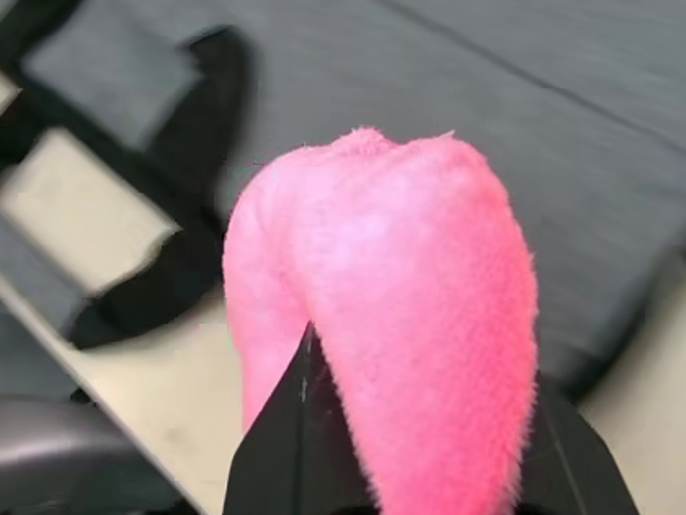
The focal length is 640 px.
lens-to-spot at x=340, y=300 distance: 2.5 in.
the spot at x=57, y=455 camera range: 18.1 in.
the spot at x=17, y=246 depth estimate: 9.6 in.
Euclidean the spot at x=224, y=4–the spot at x=340, y=300: 7.2 in.
the spot at x=36, y=478 distance from lens: 17.8 in.
spatial distance the spot at x=36, y=478 to the spot at x=521, y=22: 17.5 in.
Distance (the spot at x=17, y=246, the spot at x=57, y=455): 10.8 in.
